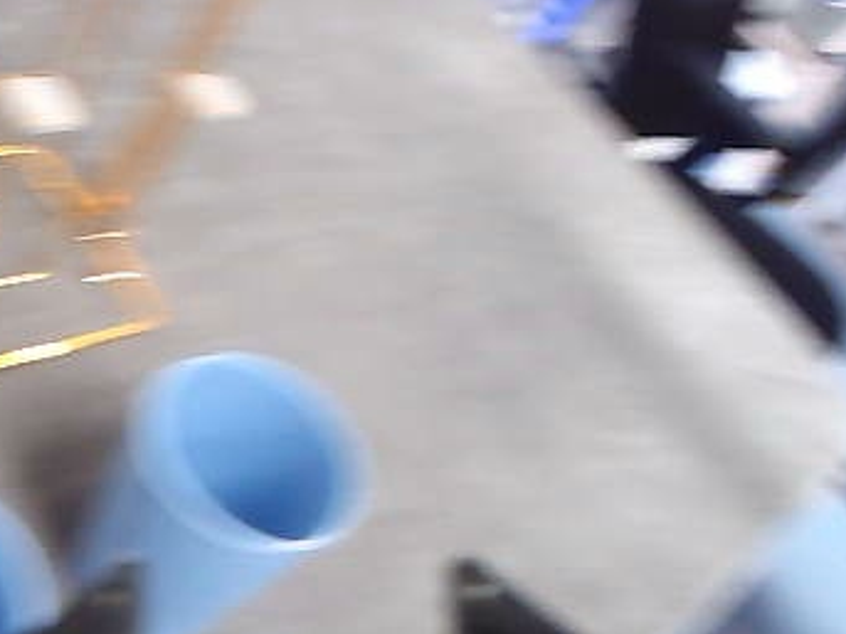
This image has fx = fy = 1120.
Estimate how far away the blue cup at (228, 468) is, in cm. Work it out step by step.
Physical size ≈ 12.7 cm
Edges: (73, 574), (330, 399)
Size in pixels = sqrt((330 - 73)^2 + (574 - 399)^2) = 311 px
Depth = focal length * physical size / size in pixels = 1120 * 12.7 / 311 = 45.7 cm
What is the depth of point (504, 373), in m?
0.686
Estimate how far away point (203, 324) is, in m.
0.582
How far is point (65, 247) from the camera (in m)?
0.568
